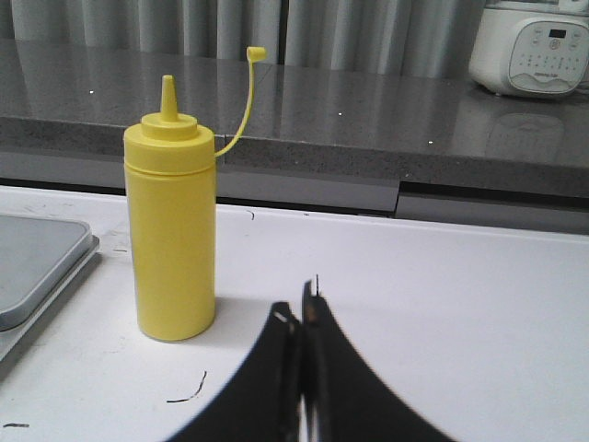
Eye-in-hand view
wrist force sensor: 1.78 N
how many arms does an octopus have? eight arms
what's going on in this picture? a squeeze bottle stands on a white surface with black marks, with a dark gripper in front and a dark counter holding a white appliance behind.
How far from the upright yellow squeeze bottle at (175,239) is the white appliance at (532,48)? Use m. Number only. 0.811
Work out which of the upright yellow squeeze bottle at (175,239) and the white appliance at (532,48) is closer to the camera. upright yellow squeeze bottle
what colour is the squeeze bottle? it's yellow.
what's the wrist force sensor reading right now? 1.78 N
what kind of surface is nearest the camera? it's a flat white surface with some black marks on it.
